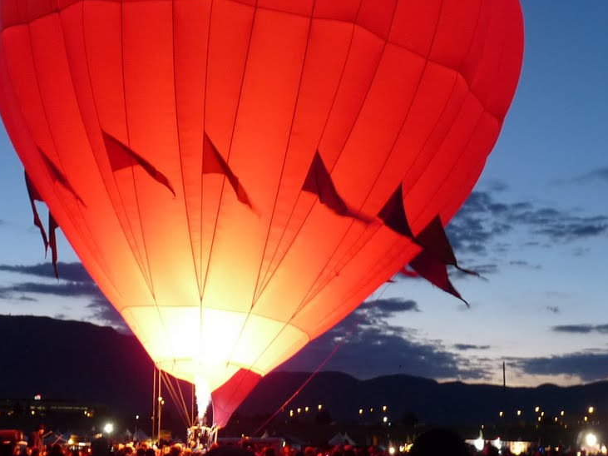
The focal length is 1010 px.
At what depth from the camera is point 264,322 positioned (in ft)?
51.9

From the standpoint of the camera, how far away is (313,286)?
15.9 m

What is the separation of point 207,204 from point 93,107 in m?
2.17

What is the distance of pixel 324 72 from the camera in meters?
14.3

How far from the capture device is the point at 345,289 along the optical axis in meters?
16.5

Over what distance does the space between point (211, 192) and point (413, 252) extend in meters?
4.02

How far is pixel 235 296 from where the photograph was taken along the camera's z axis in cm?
1534

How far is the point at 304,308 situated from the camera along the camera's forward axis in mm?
16269

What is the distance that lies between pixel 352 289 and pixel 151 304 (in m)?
3.29

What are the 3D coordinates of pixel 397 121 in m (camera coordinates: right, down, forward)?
(1.39, -1.60, 14.97)

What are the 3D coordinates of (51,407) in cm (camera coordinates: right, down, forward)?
(-1773, 1260, 7173)

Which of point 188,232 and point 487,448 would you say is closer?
point 188,232

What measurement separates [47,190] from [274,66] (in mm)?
4733

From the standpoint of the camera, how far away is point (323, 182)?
1480 centimetres

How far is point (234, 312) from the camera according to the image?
15446 millimetres

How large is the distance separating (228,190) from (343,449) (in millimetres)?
4730

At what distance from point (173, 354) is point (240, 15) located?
5.37 metres

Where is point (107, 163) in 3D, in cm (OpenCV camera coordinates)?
(-290, -95, 1492)

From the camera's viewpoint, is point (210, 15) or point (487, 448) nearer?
point (210, 15)

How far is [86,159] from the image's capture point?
15.2 m
